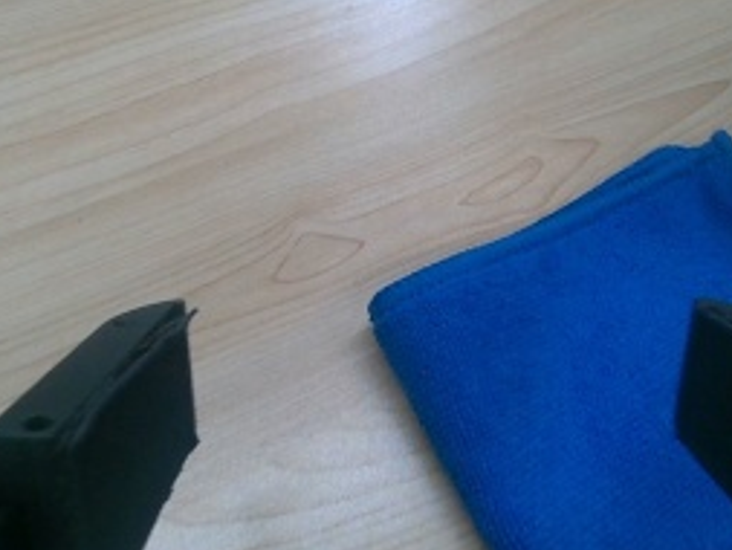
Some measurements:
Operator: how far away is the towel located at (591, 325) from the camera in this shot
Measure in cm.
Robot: 18.8 cm
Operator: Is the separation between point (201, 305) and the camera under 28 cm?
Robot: yep
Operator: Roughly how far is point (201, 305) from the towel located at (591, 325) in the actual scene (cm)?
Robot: 11.7 cm
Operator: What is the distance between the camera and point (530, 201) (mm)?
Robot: 217 mm
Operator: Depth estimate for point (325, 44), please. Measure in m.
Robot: 0.248 m
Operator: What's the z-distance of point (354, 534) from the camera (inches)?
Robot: 6.3 in
